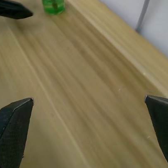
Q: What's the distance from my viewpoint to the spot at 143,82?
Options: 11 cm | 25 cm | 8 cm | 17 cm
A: 25 cm
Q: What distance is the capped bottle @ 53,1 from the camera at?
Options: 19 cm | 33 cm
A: 33 cm
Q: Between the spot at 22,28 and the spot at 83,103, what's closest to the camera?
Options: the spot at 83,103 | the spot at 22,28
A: the spot at 83,103
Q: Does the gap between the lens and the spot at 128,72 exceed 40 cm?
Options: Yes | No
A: No
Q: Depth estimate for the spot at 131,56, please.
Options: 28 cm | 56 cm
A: 28 cm
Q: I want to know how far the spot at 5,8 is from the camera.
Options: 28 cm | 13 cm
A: 28 cm
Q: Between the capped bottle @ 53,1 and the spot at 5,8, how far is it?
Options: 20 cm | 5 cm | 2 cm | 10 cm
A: 10 cm
